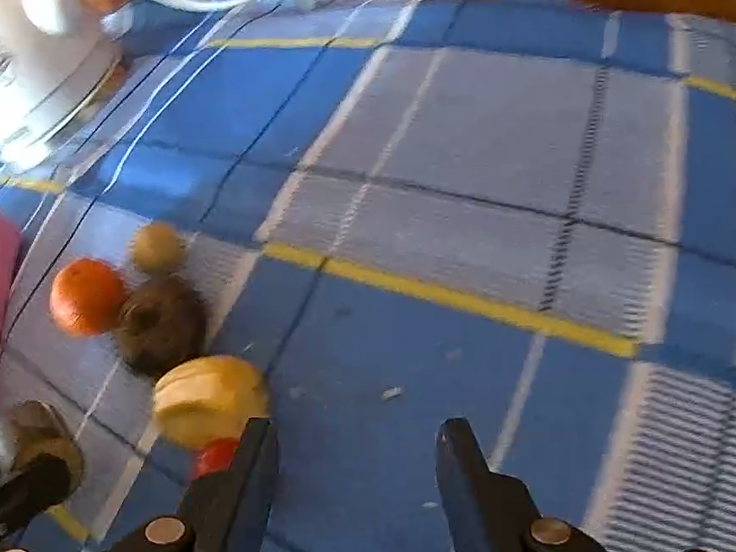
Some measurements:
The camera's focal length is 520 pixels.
If the robot picked up the yellow fruit located at (205, 398), it would carry it to the orange located at (88, 292) by moving it to the left in the frame.
Vertical direction of the orange located at (88, 292) from the yellow fruit located at (205, 398) in the frame: up
